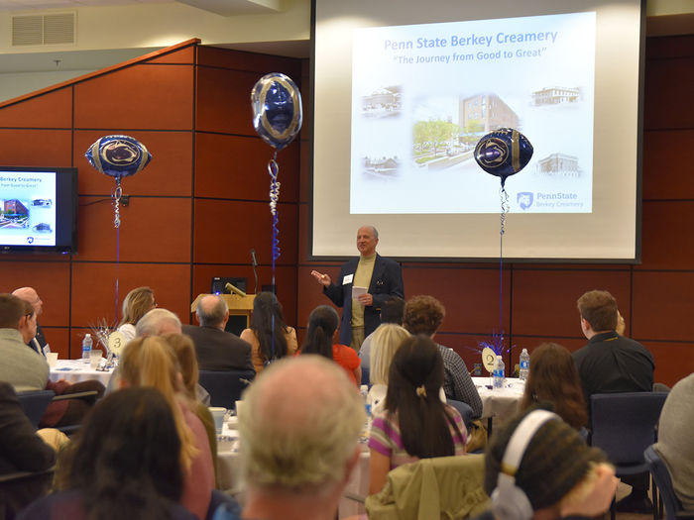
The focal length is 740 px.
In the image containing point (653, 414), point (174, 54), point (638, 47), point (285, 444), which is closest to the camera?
point (285, 444)

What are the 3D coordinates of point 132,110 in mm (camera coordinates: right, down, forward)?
(-2219, -1548, 7617)

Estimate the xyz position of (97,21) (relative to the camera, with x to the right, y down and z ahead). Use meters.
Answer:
(-2.74, -2.62, 8.09)

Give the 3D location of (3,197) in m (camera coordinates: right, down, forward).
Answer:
(-3.44, -0.63, 7.39)

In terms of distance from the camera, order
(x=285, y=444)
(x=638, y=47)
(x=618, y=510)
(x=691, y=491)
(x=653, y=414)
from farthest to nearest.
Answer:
(x=638, y=47) > (x=618, y=510) > (x=653, y=414) > (x=691, y=491) > (x=285, y=444)

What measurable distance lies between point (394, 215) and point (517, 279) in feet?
4.57

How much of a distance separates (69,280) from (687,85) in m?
6.41

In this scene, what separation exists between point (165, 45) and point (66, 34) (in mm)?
1259

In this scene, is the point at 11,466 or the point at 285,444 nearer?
the point at 285,444

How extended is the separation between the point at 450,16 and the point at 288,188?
2496 millimetres

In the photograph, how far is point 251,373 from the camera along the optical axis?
4.01 m

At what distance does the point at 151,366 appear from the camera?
2.21 metres

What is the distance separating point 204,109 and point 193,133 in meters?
0.28

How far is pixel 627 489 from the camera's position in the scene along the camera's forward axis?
5.08 m

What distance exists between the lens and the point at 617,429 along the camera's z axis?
3.77 m

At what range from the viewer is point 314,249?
24.0 feet

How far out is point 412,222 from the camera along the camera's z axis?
7.03 meters

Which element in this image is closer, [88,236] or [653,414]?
[653,414]

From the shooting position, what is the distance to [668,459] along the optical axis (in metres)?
2.92

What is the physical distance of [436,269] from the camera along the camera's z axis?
7.48m

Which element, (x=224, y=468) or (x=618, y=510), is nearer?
(x=224, y=468)

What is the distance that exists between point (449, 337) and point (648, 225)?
86.7 inches

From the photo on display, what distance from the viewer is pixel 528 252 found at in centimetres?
676
